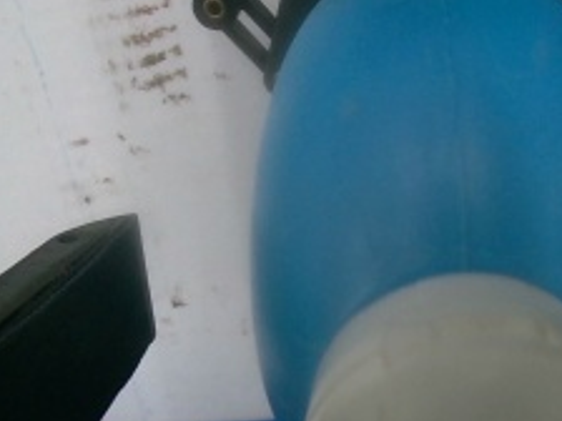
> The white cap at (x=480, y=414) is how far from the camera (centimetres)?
about 6.6 centimetres
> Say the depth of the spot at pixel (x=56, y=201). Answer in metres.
about 0.325 metres
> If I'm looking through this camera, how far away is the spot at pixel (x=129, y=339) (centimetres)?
about 9.3 centimetres
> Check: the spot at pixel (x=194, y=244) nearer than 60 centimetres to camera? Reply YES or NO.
YES
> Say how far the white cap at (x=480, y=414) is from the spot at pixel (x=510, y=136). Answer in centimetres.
about 4.6 centimetres
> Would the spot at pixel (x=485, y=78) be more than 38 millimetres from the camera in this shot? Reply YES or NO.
YES
